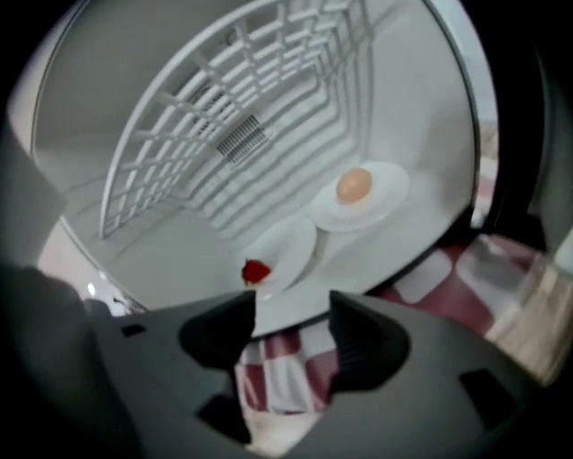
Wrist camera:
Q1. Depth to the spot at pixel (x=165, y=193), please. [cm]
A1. 19.2 centimetres

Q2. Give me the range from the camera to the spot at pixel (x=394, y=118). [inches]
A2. 4.0 inches

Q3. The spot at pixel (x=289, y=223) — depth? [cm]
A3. 25.1 centimetres

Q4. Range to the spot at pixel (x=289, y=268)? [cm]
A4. 17.6 centimetres

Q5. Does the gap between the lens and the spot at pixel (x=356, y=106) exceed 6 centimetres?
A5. yep

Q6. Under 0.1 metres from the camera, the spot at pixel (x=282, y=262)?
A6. nope

